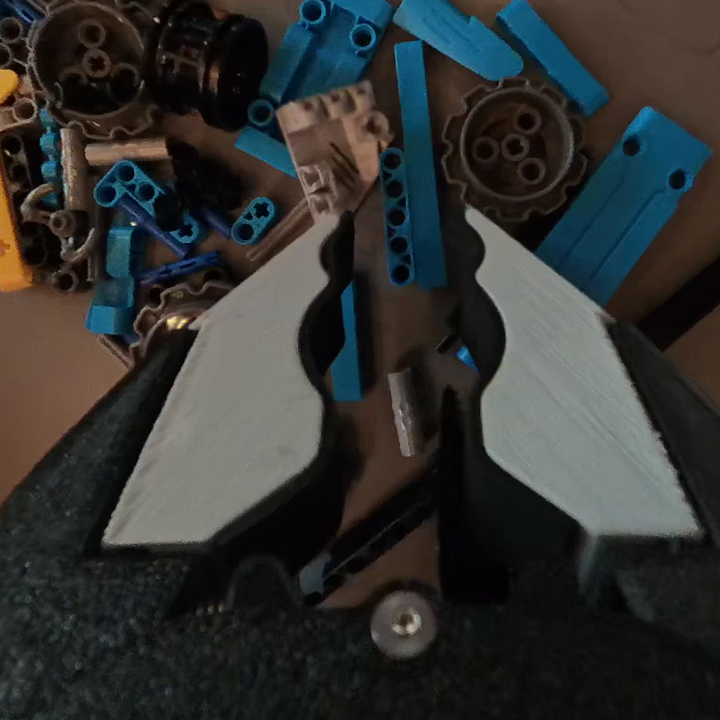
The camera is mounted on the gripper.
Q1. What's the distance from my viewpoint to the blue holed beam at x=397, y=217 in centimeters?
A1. Approximately 15.5 cm

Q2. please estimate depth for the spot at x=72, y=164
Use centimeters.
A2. Approximately 16.2 cm

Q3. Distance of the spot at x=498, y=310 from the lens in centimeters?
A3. Approximately 9.5 cm

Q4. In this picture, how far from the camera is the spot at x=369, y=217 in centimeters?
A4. Approximately 16.0 cm

